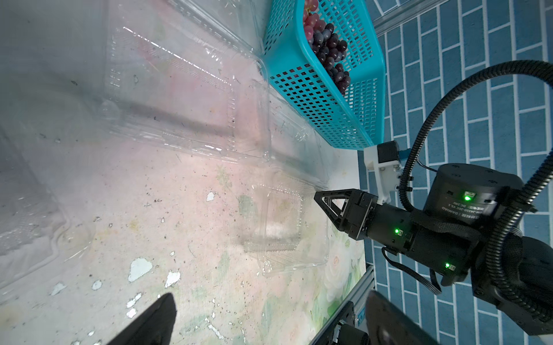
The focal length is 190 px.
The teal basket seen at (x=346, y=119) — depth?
It's 0.337 m away.

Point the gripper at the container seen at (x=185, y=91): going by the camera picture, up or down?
Needs to go up.

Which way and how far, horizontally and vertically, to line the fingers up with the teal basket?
0.133 m right and 0.031 m up.

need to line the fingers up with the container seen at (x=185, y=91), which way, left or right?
Pretty sure it's left.

